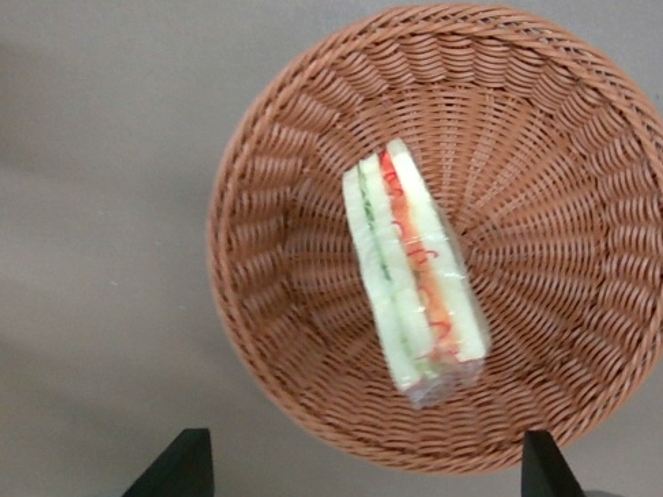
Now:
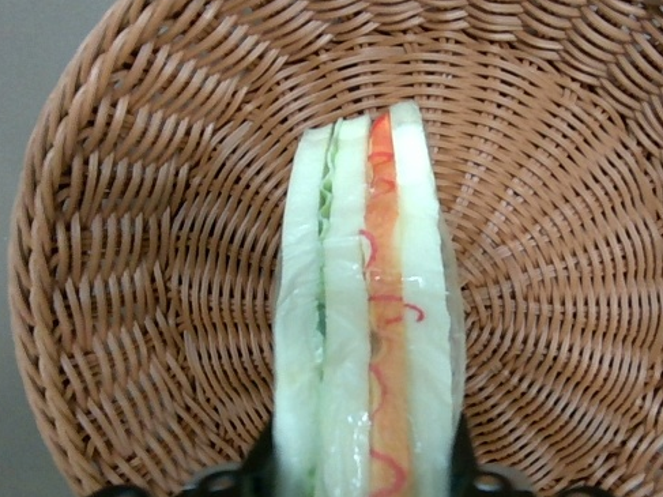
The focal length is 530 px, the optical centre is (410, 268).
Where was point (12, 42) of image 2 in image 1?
[159, 177]
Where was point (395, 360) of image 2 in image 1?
[428, 278]
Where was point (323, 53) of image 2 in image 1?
[336, 123]
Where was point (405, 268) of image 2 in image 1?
[420, 233]
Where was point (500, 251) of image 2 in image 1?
[478, 202]
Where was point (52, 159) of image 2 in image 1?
[219, 236]
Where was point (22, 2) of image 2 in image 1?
[157, 152]
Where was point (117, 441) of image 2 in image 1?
[297, 380]
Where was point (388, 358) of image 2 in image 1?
[425, 280]
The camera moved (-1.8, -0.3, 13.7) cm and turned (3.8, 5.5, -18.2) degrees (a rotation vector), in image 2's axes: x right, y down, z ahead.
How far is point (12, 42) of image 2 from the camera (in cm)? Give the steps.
Same point in image 1: (159, 177)
Lens distortion: small
Without the rotation = (159, 177) rotated by (-3.8, -5.5, 18.2) degrees = (136, 125)
Parallax in x = 136 - 12 = 124 px
Pixels from centre = 136 - 410 = -274 px
Depth = (focal length * move right - pixels from centre * move ahead) / parallax = (530 * (-1.8) - (-274) * 13.7) / 124 = (-954 - (-3753.8)) / 124 = 2799.8 / 124 = 22.6 cm
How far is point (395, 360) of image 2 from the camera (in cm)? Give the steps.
Same point in image 1: (428, 278)
Lens distortion: small
Without the rotation = (428, 278) rotated by (-3.8, -5.5, 18.2) degrees = (368, 310)
Parallax in y = 310 - 360 = -50 px
Pixels from centre = 310 - 268 = 42 px
Depth = (focal length * move down - pixels from centre * move ahead) / parallax = (530 * (-0.3) - 42 * 13.7) / (-50) = (-159 - 575.4) / (-50) = -734.4 / (-50) = 14.7 cm
